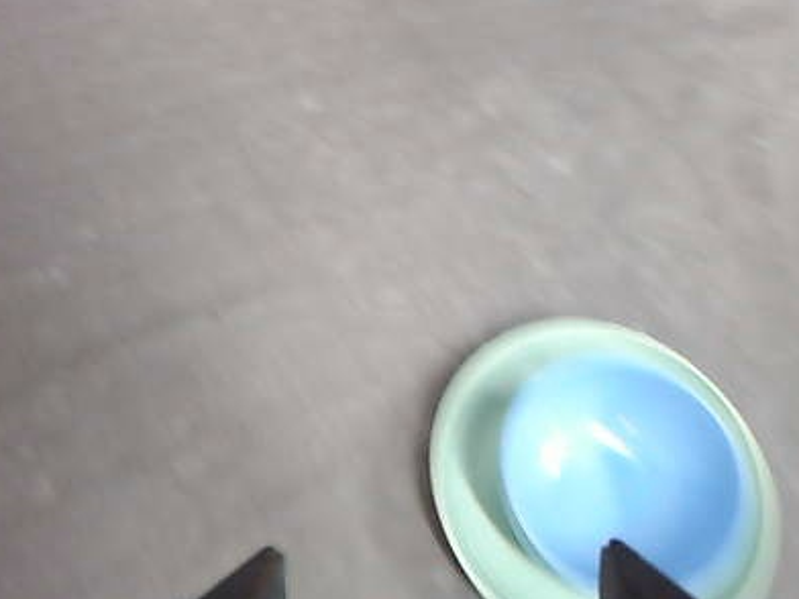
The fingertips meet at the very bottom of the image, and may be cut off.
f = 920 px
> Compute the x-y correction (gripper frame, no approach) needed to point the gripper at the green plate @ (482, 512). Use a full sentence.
To center the green plate @ (482, 512) on the tool axis, the gripper moves 1.9 cm to the right and 19.0 cm down.
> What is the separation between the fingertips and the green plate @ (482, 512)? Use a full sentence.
The separation between the fingertips and the green plate @ (482, 512) measures 38.8 cm.
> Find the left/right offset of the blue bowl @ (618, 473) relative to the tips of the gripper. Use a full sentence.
The lateral move that lines the hand up with the blue bowl @ (618, 473) is 10.0 cm to the right.
